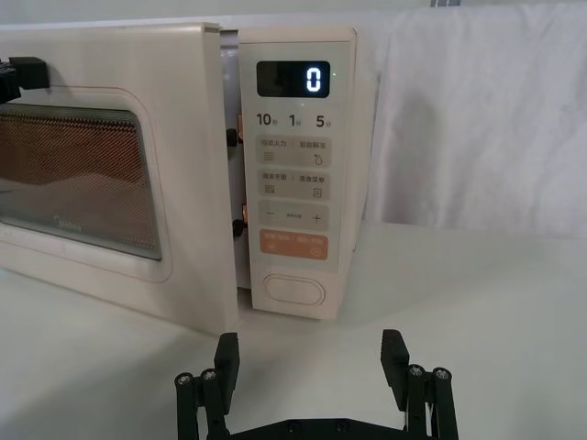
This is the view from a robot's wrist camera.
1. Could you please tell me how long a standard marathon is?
A standard marathon is 42.195 kilometres long.
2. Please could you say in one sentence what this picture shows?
The picture shows a light-coloured microwave with its door ajar, seen from just behind a robot-style gripper.
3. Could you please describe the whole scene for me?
A pale microwave oven stands on a white surface with its door partly open towards the camera. A white cloth hangs in the background, and the two black fingers of a gripper reach in from the bottom edge. Another dark object is partly visible at the left edge, by the door.
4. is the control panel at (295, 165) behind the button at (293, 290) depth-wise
no
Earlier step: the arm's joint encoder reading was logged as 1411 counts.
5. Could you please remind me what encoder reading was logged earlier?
The encoder reading logged earlier was 1411 counts.
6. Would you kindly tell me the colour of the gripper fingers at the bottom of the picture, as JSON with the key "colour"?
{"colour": "black"}
